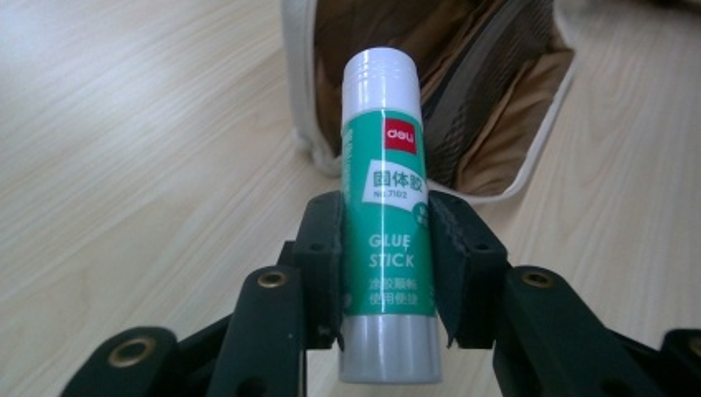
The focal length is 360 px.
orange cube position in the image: not in view
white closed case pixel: not in this picture
lens-to-open pencil case located at 496,106 distance: 23.6 cm
